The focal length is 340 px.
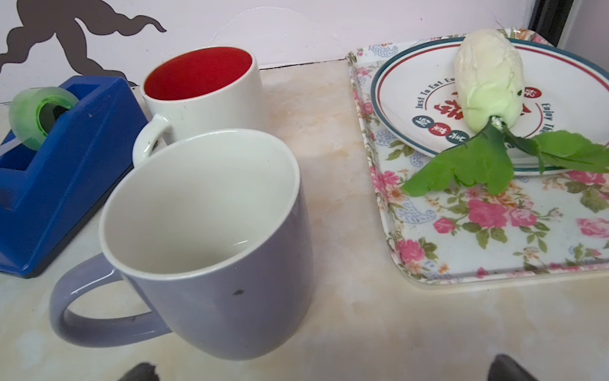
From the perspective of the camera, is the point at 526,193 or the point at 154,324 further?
the point at 526,193

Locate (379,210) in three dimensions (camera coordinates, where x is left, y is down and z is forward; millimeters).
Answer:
(-52, 13, 228)

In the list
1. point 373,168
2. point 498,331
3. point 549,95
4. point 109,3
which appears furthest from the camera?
point 109,3

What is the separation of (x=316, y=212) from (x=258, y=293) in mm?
115

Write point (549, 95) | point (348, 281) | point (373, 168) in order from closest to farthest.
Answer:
point (348, 281) → point (373, 168) → point (549, 95)

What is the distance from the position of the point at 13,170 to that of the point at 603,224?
0.40m

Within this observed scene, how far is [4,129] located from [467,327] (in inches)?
21.07

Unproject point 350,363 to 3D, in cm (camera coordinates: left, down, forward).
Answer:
(-2.5, 8.7, 18.0)

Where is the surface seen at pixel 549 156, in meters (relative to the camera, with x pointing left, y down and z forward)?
(-0.187, -0.024, 0.245)

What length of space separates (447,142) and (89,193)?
0.981 ft

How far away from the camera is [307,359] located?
0.608 feet

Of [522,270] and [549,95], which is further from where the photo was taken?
[549,95]

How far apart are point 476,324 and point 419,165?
127mm

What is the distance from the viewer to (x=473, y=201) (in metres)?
0.23

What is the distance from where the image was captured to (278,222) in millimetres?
142

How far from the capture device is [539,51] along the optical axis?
0.34 metres

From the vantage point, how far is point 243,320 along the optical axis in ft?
0.52

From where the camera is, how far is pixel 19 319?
0.23m

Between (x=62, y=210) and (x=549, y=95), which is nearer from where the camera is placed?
(x=62, y=210)

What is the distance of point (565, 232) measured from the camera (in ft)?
0.67

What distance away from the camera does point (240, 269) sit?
0.447 feet

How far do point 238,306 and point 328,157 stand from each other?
0.18 meters

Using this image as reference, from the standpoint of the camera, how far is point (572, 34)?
0.42 m
